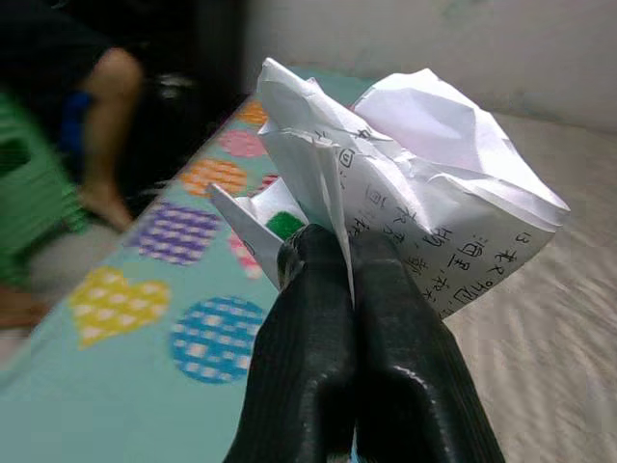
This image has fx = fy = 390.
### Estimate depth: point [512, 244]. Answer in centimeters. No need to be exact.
9 centimeters

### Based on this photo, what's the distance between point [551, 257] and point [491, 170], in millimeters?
726 millimeters

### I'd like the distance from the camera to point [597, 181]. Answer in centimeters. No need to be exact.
96 centimeters

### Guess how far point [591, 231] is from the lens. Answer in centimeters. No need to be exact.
78 centimeters

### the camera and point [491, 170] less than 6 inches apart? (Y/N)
Y

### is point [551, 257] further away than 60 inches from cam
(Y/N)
N

